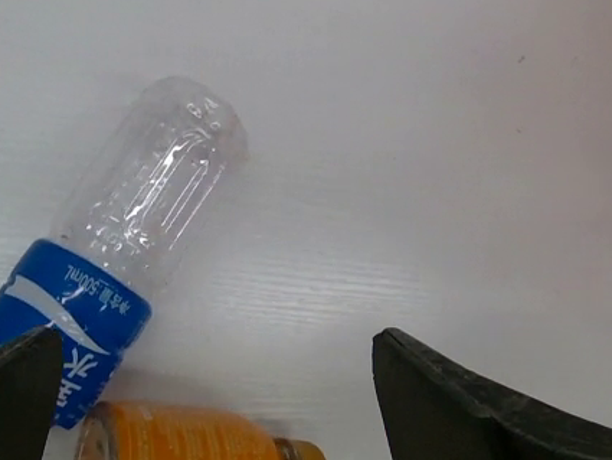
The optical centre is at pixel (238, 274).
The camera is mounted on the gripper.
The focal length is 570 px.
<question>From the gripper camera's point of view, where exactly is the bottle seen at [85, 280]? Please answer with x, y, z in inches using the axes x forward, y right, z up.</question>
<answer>(9.0, -2.5, -0.1)</answer>
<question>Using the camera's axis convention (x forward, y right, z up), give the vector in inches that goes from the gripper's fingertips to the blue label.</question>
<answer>(3.1, -2.7, 0.4)</answer>
